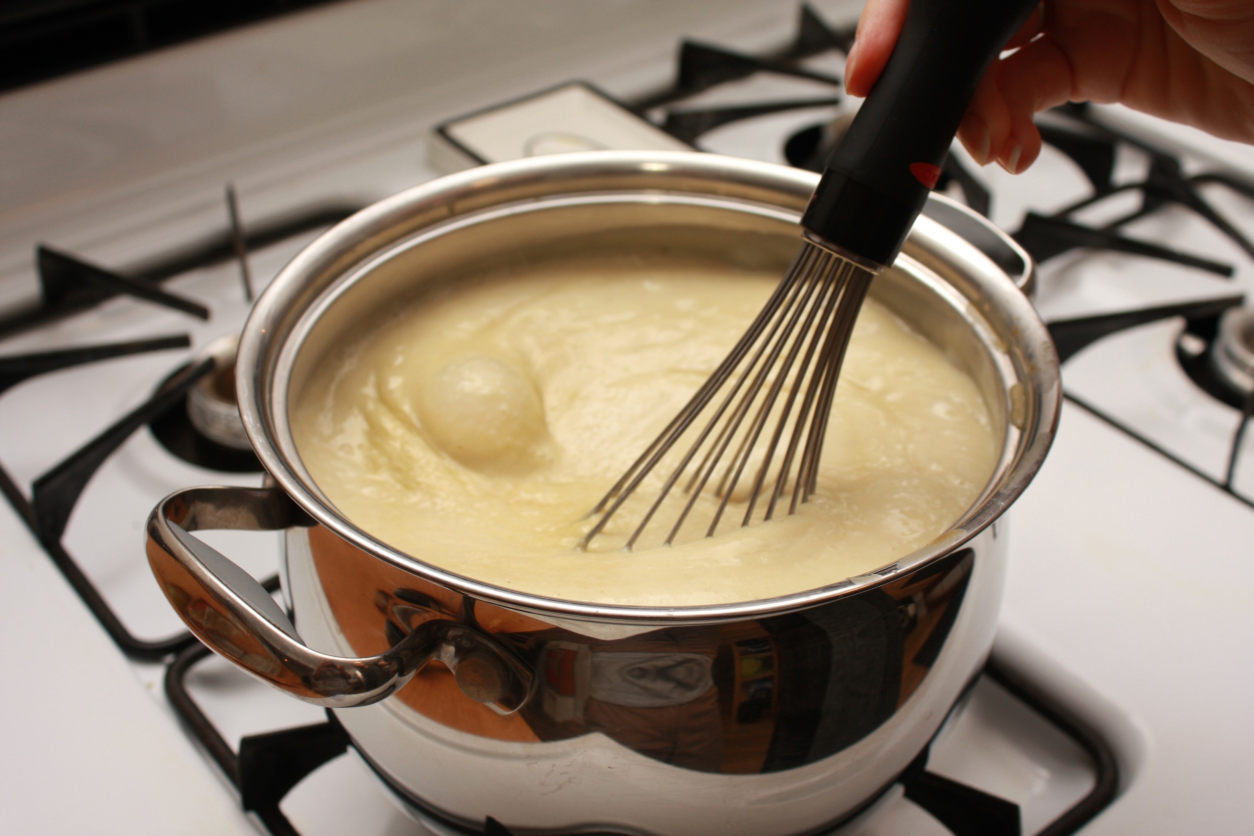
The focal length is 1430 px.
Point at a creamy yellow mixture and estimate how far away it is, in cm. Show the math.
Location: (583, 407)
Edges: (292, 412), (994, 458)
Span in the image = sqrt((994 - 292)**2 + (458 - 412)**2) = 704 px
Actual span ~ 19.4 cm
Depth = focal length * actual span / span in the image = 1430 * 19.4 / 704 = 39.4 cm
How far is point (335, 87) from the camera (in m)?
0.586
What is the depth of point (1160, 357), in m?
0.508
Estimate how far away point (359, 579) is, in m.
0.310
